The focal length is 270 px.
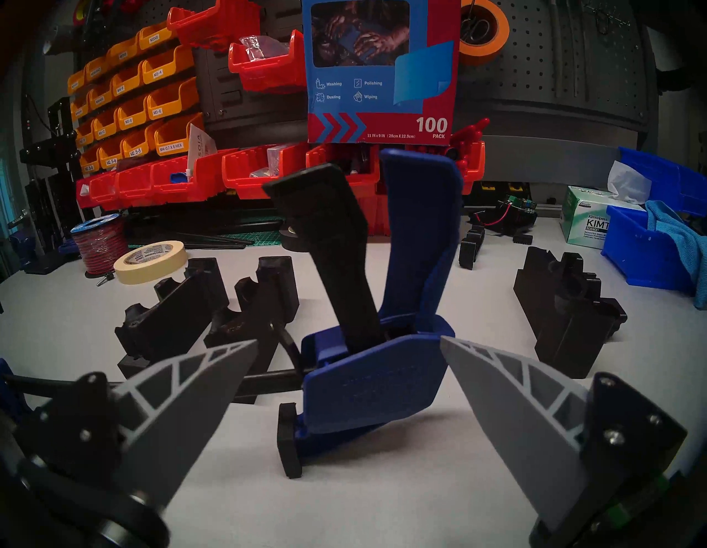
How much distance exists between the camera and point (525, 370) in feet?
0.243

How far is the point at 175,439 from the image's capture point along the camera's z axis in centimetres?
5.9

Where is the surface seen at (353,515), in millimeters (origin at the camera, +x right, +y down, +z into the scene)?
(3, 127, 122)

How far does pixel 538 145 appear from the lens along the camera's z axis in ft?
1.407

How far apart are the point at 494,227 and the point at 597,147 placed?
26.2 centimetres

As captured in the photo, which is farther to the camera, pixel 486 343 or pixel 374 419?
pixel 486 343

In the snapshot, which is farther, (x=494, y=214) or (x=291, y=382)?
(x=494, y=214)

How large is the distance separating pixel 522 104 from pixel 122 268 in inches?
28.60

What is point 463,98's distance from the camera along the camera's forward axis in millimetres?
448

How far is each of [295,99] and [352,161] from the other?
22.9 cm

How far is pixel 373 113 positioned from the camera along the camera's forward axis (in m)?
0.312

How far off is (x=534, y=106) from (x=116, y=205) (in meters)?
0.839

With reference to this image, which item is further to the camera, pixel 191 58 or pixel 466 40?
pixel 191 58

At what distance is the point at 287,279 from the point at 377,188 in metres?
0.232

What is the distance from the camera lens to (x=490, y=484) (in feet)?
0.419

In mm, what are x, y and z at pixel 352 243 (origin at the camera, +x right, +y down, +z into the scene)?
(2, -11, 100)

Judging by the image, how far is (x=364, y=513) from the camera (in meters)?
0.122

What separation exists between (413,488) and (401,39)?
15.80 inches

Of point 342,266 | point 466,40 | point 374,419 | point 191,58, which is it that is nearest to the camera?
point 342,266

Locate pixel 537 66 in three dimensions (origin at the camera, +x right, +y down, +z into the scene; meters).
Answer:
(0.337, -0.366, 0.389)

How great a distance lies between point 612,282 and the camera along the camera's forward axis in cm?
28.8

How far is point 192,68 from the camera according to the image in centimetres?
48.6

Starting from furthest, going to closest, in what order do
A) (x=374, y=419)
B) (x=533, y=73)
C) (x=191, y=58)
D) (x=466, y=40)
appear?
(x=191, y=58) > (x=533, y=73) > (x=466, y=40) > (x=374, y=419)
